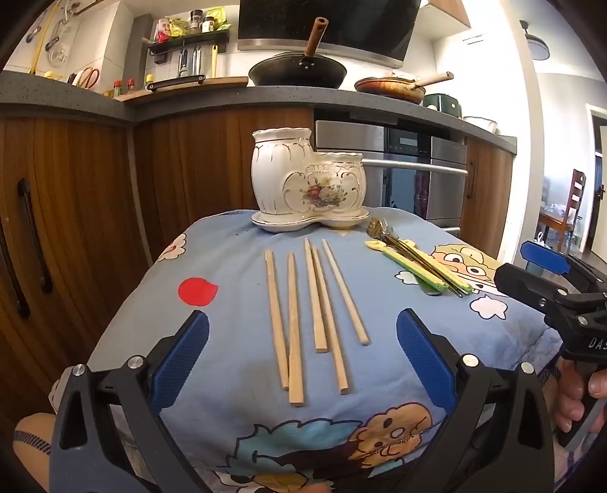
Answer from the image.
Is the black wok located at column 300, row 68 farther from the camera than the spot at column 287, row 325? (yes/no)
=> Yes.
Depth of the blue cartoon cloth located at column 228, row 303 from the viewer? No need to be exact.
=> That's 18cm.
Find the real distance, not the image one, between the blue cartoon cloth located at column 228, row 303 and the black wok located at column 300, row 68. No need to be exact.
=> I'd say 73cm.
What's the camera's distance to the spot at column 219, row 251? No need to be exact.
=> Its depth is about 27cm.
depth of the white ceramic two-pot utensil holder located at column 307, row 182
No need to be exact.
=> Roughly 31cm from the viewpoint.
I want to know how far the spot at column 343, row 440 is from the camera. No need to be exact.
=> I'd say 9cm.
the camera and the spot at column 333, row 318 more than 30cm apart? (yes/no)
=> No.
